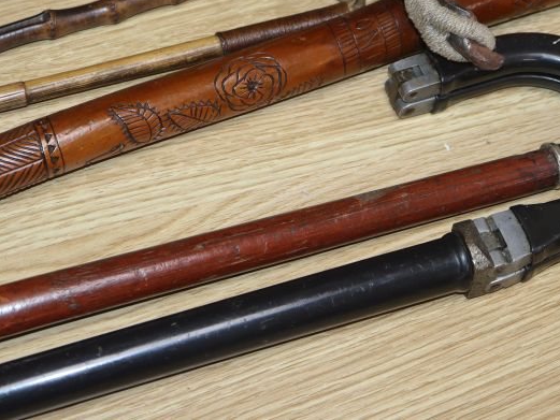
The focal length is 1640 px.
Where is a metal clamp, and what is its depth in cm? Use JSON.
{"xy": [494, 251], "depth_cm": 67.1}
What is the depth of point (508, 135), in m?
0.732
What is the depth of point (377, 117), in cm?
73.5
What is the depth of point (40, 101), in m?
0.712
